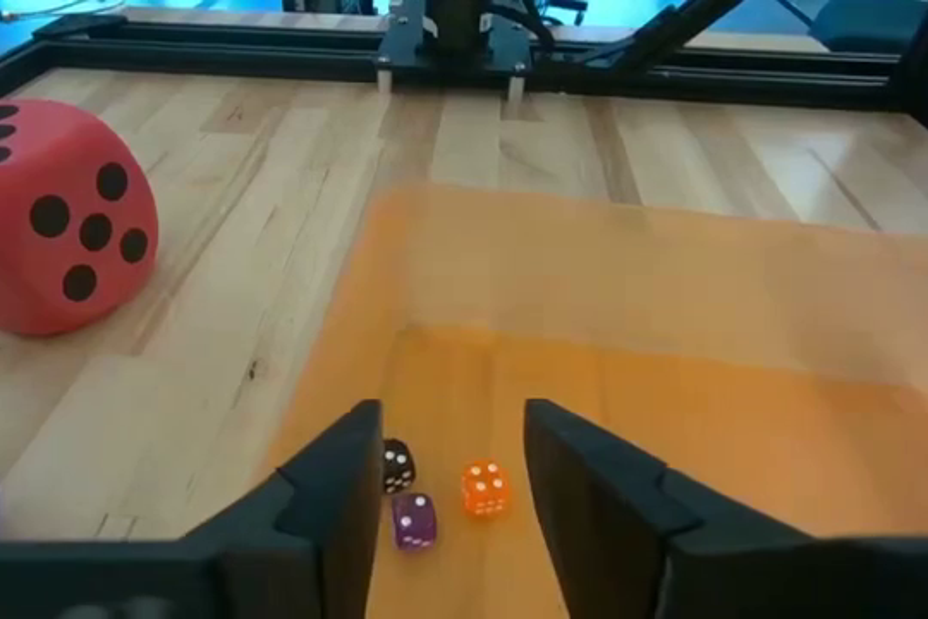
If only the red die seen at (14, 196) can be moved, which way, right or left, should it go in the camera image to line up with the gripper?

Right.

If the camera image were flipped horizontally, on which side of the tiny purple die seen at (411, 506) would the red die seen at (14, 196) appear, left or right?

Right.

A horizontal line sweeps up the photo from the bottom edge. Which of the orange die seen at (483, 475) or the red die seen at (14, 196) does it touch first?

The orange die.

